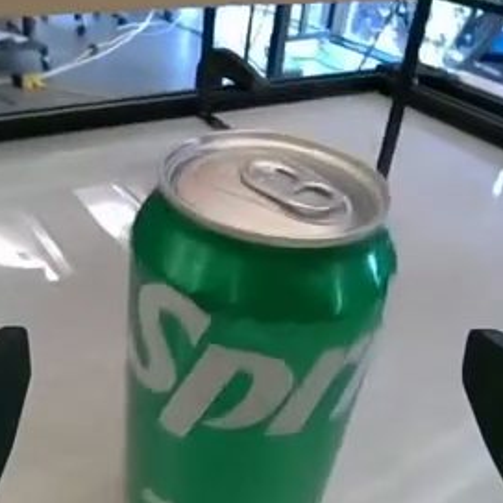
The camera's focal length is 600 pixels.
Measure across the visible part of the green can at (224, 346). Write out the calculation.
True span ≈ 6.0 cm
Edge pixels: (130, 320), (362, 384)
Span in the image = √((362 - 130)² + (384 - 320)²) = 241 px
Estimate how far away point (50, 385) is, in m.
0.25
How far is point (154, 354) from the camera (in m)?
0.15
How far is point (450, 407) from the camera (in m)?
0.25
